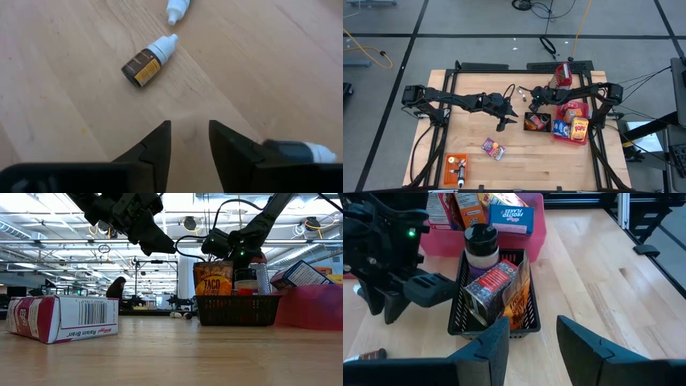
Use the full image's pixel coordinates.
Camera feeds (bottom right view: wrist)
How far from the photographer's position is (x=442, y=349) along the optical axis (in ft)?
0.796

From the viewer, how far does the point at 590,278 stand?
34.4cm

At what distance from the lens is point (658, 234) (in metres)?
1.994

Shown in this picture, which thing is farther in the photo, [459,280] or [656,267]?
[656,267]

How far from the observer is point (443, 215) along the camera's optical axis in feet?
0.999

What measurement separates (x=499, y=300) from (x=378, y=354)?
0.550ft

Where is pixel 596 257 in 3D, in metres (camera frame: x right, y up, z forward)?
(0.180, 0.076, 0.386)

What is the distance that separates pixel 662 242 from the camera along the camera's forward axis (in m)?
1.897

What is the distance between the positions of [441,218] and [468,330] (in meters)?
0.204

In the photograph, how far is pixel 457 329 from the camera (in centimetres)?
21.8

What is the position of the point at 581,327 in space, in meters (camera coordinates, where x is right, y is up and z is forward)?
(0.033, -0.018, 0.086)

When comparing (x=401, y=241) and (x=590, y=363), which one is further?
(x=401, y=241)

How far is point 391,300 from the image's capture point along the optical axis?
0.700 feet

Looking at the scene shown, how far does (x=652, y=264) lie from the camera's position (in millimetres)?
382

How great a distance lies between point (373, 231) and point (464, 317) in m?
0.145

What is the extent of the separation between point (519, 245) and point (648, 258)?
1.012ft

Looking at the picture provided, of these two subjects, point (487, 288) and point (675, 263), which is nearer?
point (487, 288)

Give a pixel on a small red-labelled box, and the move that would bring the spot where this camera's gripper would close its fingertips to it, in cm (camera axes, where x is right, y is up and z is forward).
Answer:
[494, 285], offset (-3.8, 2.7, 12.2)

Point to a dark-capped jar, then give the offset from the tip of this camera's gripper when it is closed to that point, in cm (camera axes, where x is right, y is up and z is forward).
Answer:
(481, 245), offset (-5.4, 7.7, 11.1)
